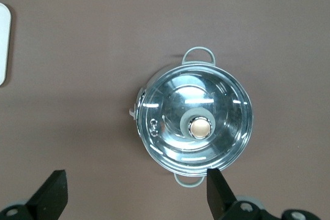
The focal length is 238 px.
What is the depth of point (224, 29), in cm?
61.0
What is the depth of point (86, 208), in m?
0.653
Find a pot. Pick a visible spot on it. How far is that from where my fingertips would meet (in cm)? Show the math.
Where the fingertips would meet: pixel (137, 173), depth ≈ 16.4 cm
Pot: pixel (195, 125), depth ≈ 44.6 cm
Forward = object depth - fingertip depth = 44.6 - 16.4 = 28.2 cm
Right of the fingertips ≈ 9.1 cm
Down from the fingertips ≈ 1.4 cm
Distance = √(forward² + right² + down²) = √(28.2² + 9.1² + 1.4²) = 29.7 cm
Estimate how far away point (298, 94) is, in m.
0.624
